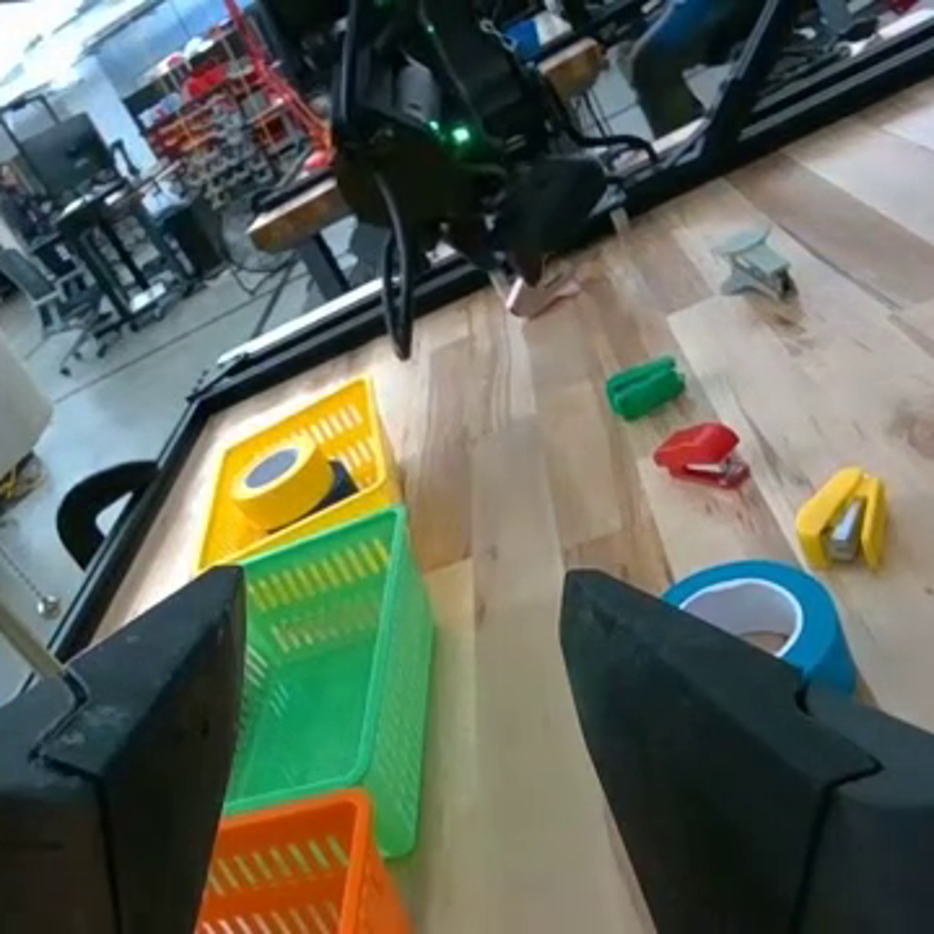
For the blue tape roll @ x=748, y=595 and the yellow stapler @ x=841, y=520, the object closer to the fingertips of the gripper is the blue tape roll.
When the red stapler @ x=696, y=457 and the yellow basket @ x=341, y=424 are compared, the object farther from the robot's fingertips is the yellow basket.
